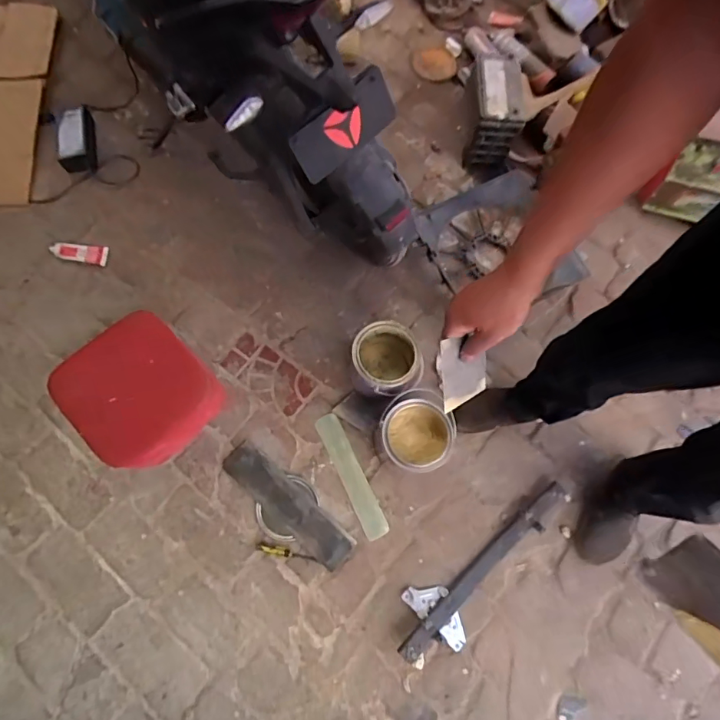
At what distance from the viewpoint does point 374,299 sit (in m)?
1.254

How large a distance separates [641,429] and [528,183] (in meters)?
0.717

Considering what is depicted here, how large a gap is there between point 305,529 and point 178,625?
337 mm

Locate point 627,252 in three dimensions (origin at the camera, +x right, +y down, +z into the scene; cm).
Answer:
(74.6, -30.1, 130.2)

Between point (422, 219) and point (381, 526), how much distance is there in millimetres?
789

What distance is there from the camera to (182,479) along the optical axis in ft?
3.619

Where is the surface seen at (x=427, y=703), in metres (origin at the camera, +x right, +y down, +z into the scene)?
(0.147, 0.743, 1.010)

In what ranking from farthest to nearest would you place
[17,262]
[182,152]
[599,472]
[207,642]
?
[182,152] → [17,262] → [599,472] → [207,642]

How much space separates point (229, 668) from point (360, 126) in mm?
1124

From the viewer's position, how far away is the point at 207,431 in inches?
44.90

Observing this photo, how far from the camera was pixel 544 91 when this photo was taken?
146.8 cm

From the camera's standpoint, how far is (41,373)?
3.850ft

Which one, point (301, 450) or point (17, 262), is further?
point (17, 262)

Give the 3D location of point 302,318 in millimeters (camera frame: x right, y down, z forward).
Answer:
(-154, -109, 1238)

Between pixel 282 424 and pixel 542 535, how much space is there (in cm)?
67.6

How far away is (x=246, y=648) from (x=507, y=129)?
142.3 cm

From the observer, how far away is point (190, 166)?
4.584ft

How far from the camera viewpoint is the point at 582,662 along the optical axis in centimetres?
106.1

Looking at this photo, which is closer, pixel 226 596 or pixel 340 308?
pixel 226 596

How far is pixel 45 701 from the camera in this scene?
3.158ft

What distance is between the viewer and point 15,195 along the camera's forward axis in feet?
4.715

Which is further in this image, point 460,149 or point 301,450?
point 460,149

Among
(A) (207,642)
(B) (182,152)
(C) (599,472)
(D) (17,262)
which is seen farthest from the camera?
(B) (182,152)
